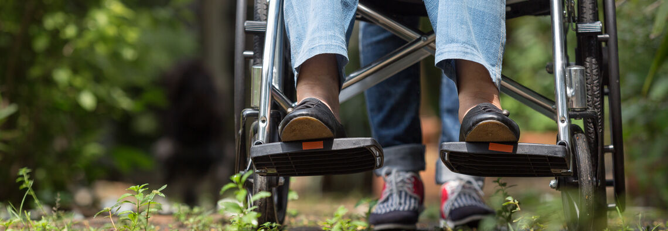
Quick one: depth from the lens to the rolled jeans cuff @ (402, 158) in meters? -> 1.63 m
